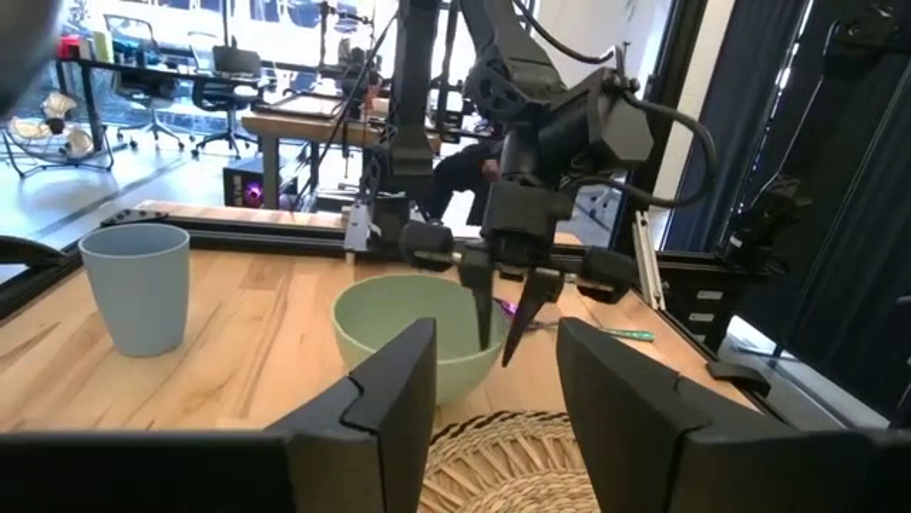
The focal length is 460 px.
Which border of the frame, right or left, lies nearest the cup?
Answer:
left
To keep a napkin apart from the cup, which side of the photo, left or right, should it be placed on?
Answer:
right
